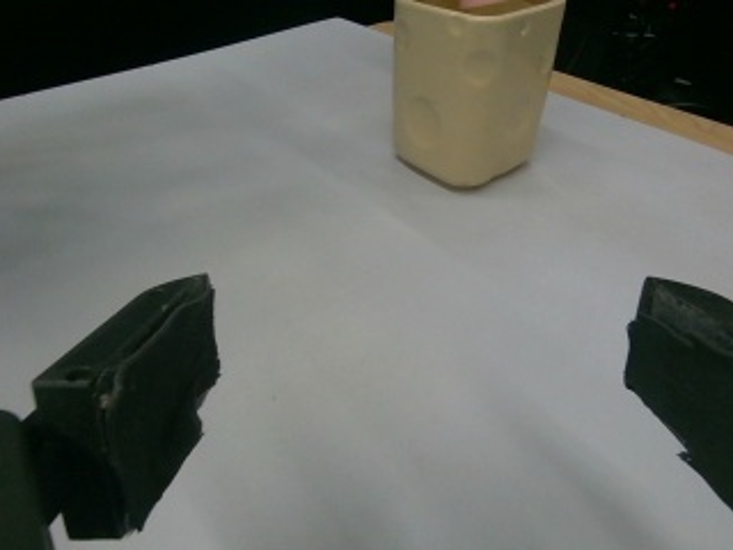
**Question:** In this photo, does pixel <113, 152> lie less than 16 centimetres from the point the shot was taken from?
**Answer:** No.

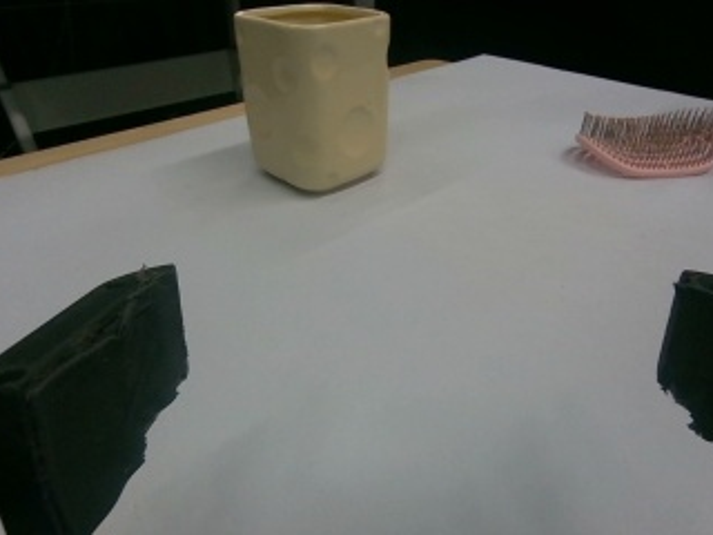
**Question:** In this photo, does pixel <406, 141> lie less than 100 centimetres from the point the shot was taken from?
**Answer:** Yes.

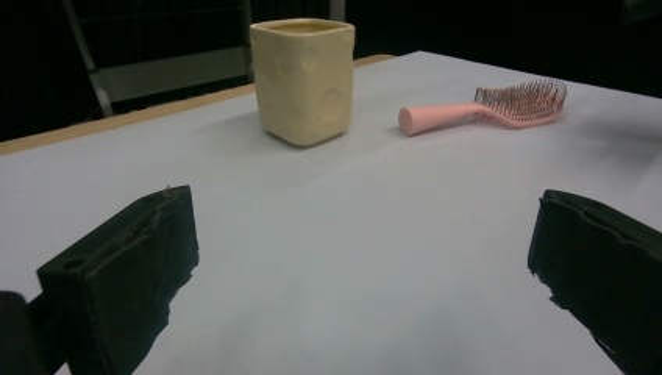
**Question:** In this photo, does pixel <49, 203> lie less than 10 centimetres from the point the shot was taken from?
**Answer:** No.

